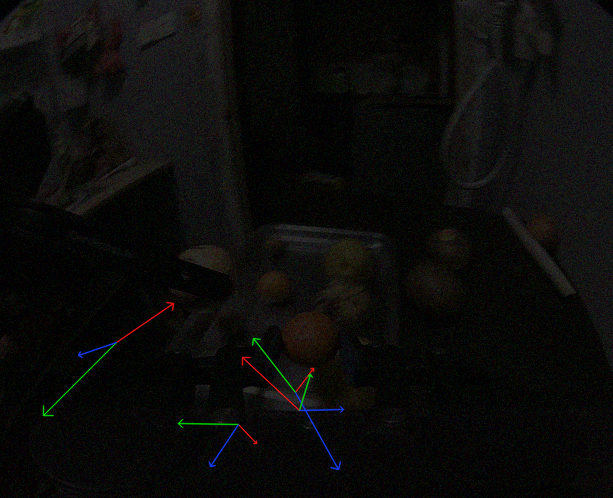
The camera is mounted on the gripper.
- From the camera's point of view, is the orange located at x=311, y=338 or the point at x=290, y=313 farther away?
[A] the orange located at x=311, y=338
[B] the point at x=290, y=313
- B
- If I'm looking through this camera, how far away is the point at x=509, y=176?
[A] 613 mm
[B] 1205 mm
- A
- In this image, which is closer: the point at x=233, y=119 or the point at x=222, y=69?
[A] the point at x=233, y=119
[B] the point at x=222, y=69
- B
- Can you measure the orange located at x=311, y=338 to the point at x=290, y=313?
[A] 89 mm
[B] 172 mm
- B
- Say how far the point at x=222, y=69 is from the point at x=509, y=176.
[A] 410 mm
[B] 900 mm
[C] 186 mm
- B
